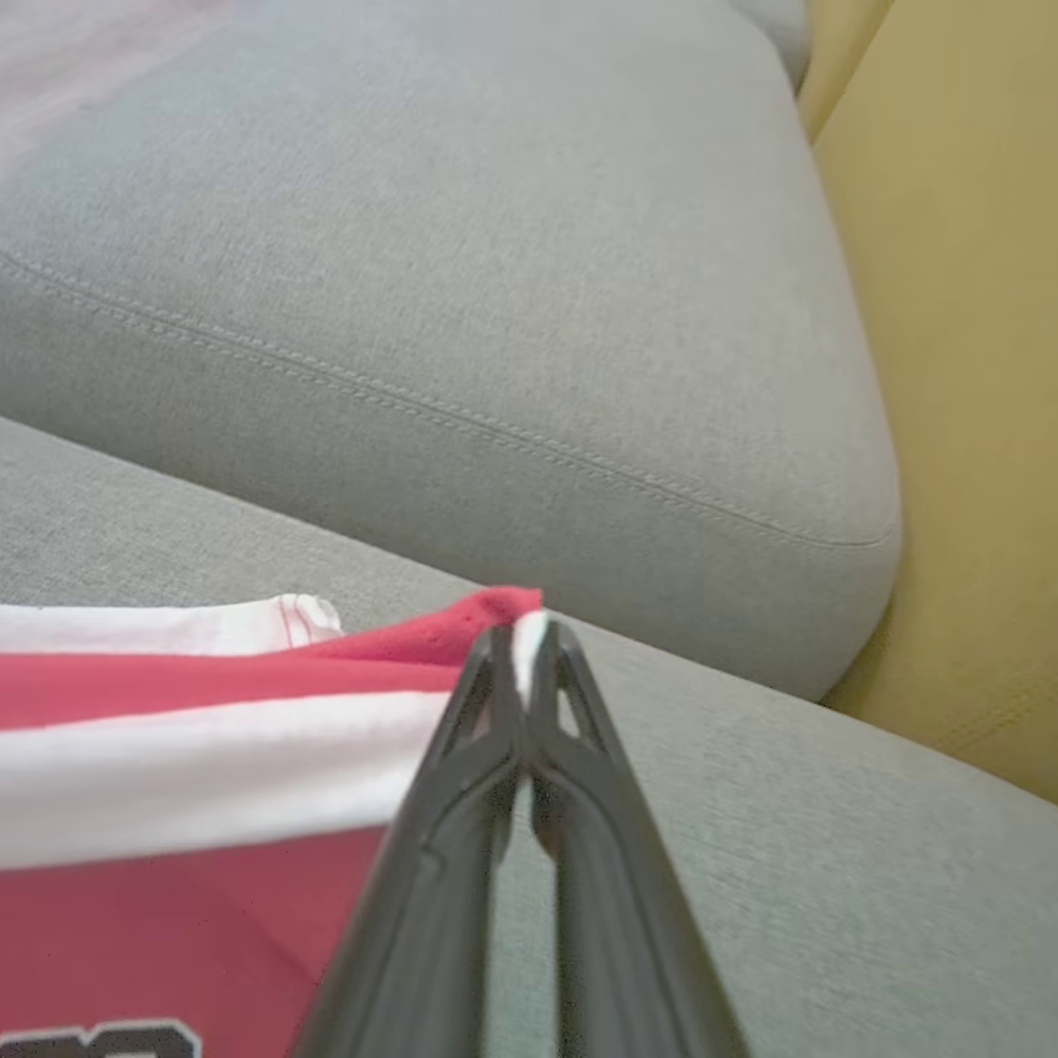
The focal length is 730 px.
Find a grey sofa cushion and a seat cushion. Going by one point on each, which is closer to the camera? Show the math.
Grey sofa cushion: pixel (415, 281), depth ~ 38.9 cm
Seat cushion: pixel (930, 920), depth ~ 23.3 cm
Depths: 23.3 < 38.9
Closer to the camera: seat cushion
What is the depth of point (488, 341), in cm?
38.4
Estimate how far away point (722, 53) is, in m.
0.932
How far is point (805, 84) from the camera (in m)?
1.130
